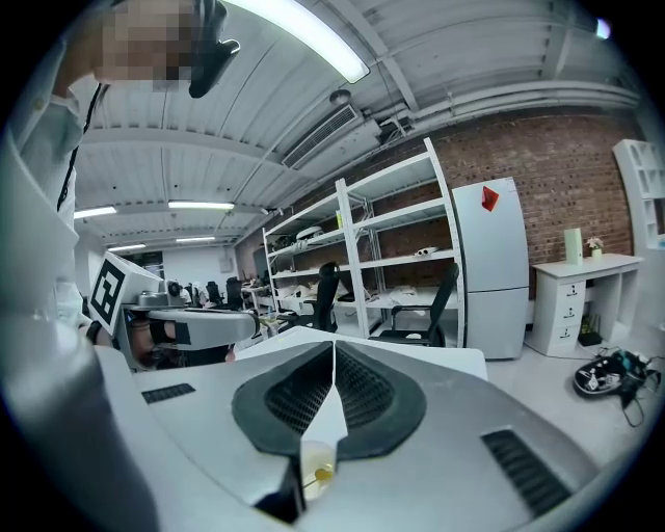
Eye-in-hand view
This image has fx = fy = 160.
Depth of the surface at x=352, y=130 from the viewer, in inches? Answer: ~59.5 inches.
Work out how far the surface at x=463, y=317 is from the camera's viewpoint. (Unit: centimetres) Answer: ~101.4 centimetres.
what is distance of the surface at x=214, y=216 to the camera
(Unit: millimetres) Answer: ~3666 millimetres.
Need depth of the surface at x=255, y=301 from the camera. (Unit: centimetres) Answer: ~374.9 centimetres.
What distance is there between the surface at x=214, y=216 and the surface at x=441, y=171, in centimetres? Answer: ~501.0 centimetres.
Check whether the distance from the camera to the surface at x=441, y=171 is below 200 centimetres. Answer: Yes.
